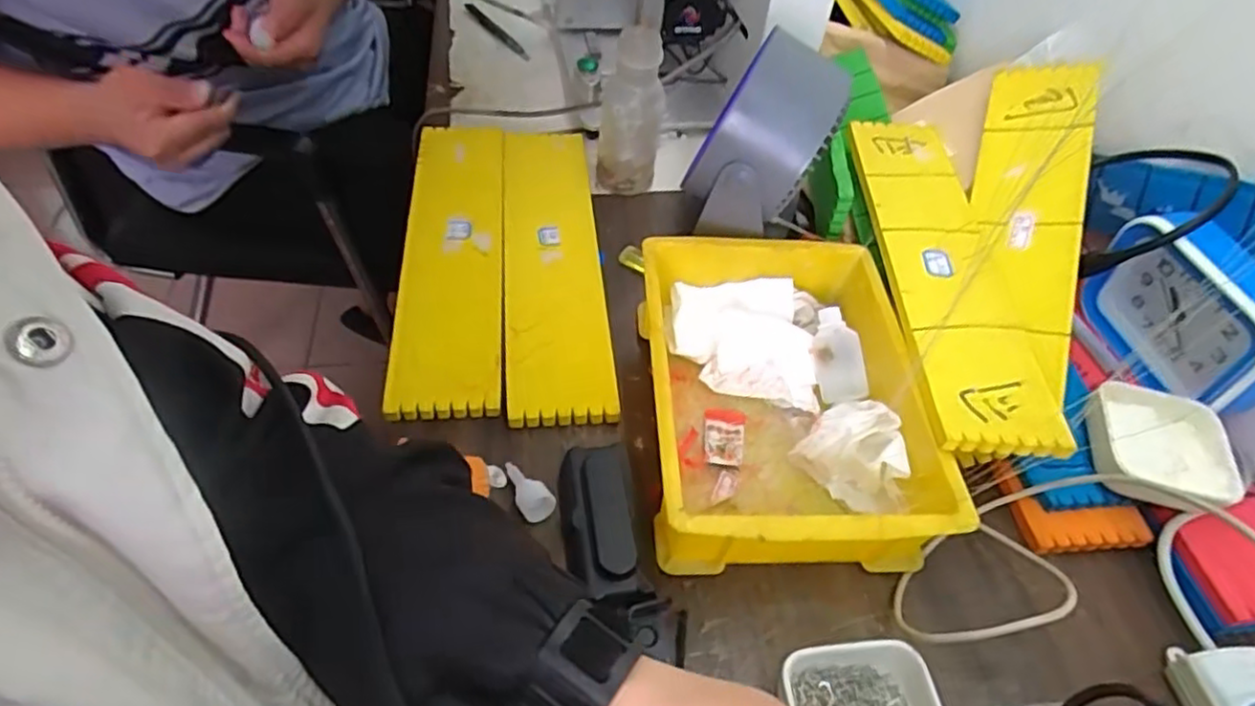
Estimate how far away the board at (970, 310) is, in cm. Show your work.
Endpoints: (983, 132), (983, 458)
Real size ≈ 25.0 cm
Size in the image = 458 − 132 = 326 px
Focal length ≈ 680 px
Depth = focal length × real size ÷ size in the image = 680 × 25.0 ÷ 326 = 52.1 cm
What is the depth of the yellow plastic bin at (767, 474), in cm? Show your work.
Endpoints: (655, 521), (979, 521)
Real size ≈ 22.4 cm
Size in the image = 979 − 655 = 324 px
Depth = focal length × real size ÷ size in the image = 680 × 22.4 ÷ 324 = 47.0 cm
